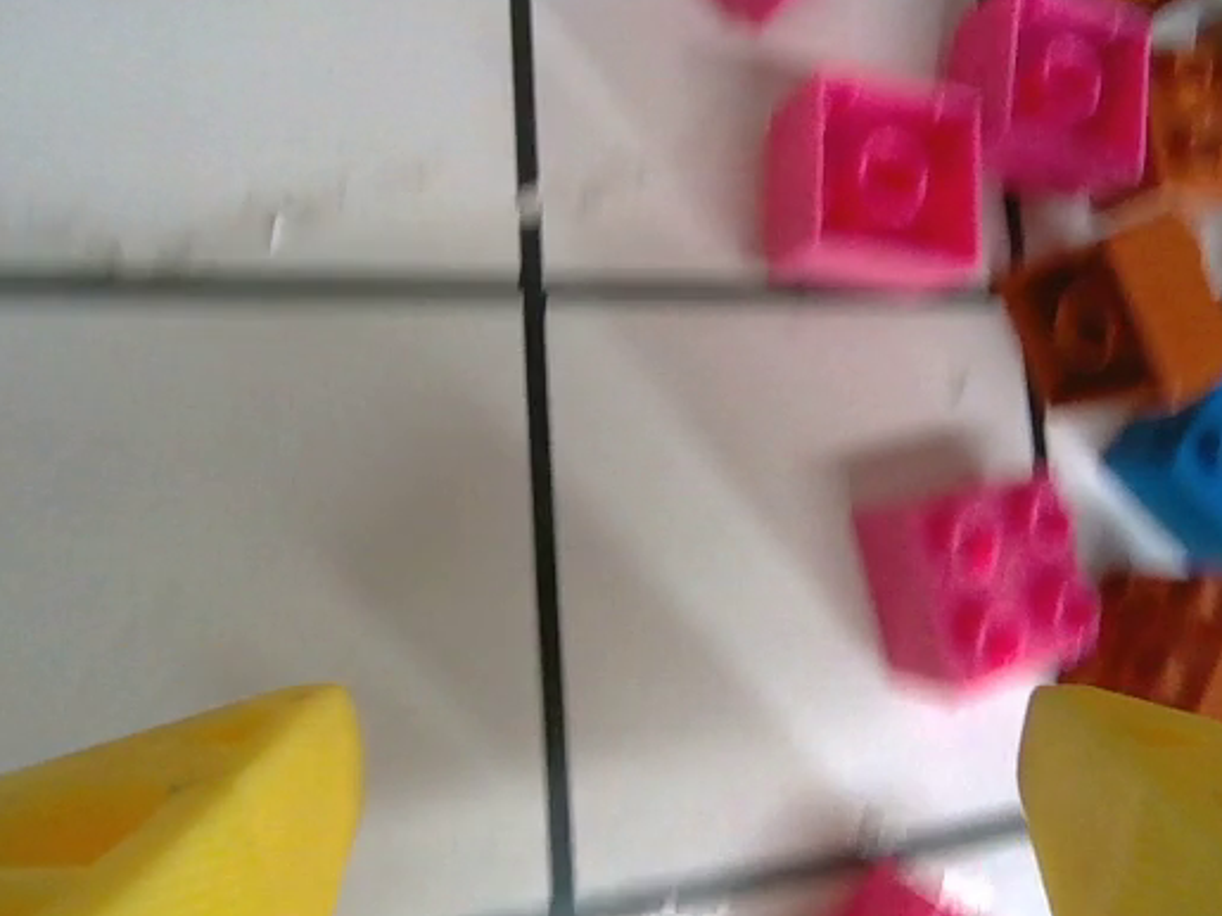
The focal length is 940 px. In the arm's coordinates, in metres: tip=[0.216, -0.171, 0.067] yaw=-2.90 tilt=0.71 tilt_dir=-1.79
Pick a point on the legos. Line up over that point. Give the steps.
Legos: at (964, 573)
Spot straight below the gripper: (548, 659)
Error right in the picture ≈ 0.061 m
Error up in the picture ≈ 0.014 m
Picture right, in the arm's axes = (cos(yaw), sin(yaw)) = (cos(-2.90), sin(-2.90)) = (-0.971, -0.239)
Picture up, in the arm's axes = (-sin(yaw), cos(yaw)) = (0.239, -0.971)
Move = error right × picture right + error up × picture up = 0.061 × (-0.971, -0.239) + 0.014 × (0.239, -0.971) = (-0.056, -0.028) m
Goal = tip + move = (0.216, -0.171) + (-0.056, -0.028) = (0.160, -0.199) m
Distance to move = √((-0.056)² + (-0.028)²) = 0.063 m
Lined up to begin with (within 0.02 m)? 0.063 ≥ 0.02, so no
